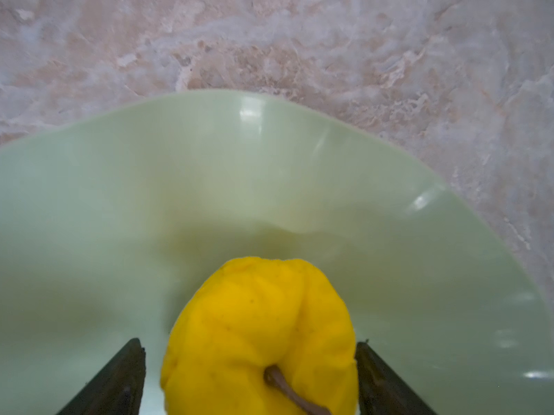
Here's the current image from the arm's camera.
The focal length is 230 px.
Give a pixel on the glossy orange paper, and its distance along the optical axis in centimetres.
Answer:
not in the image
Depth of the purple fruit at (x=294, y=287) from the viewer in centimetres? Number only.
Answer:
not in the image
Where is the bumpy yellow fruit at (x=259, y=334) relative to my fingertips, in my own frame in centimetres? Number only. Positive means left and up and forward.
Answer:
-0.1, +2.4, -1.1
